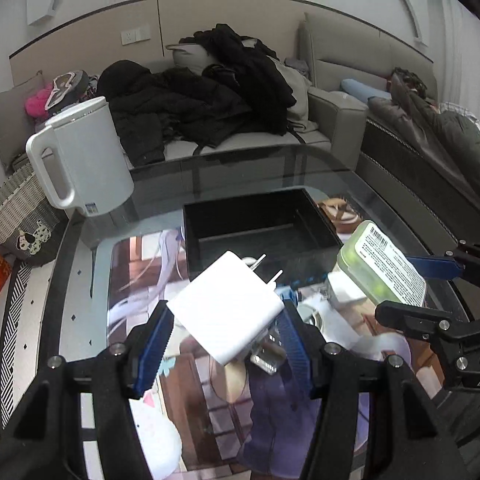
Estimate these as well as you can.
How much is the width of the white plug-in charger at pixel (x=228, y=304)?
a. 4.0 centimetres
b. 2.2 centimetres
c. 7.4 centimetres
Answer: a
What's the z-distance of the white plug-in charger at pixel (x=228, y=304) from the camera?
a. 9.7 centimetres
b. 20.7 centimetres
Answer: a
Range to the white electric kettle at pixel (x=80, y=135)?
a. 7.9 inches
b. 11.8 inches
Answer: b
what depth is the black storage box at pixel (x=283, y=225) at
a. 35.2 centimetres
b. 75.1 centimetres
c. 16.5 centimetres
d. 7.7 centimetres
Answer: a
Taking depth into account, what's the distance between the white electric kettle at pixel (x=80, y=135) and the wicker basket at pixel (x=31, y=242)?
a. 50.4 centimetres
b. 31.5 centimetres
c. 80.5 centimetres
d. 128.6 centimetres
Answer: c
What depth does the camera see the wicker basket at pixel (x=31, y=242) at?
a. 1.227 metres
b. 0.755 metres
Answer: b
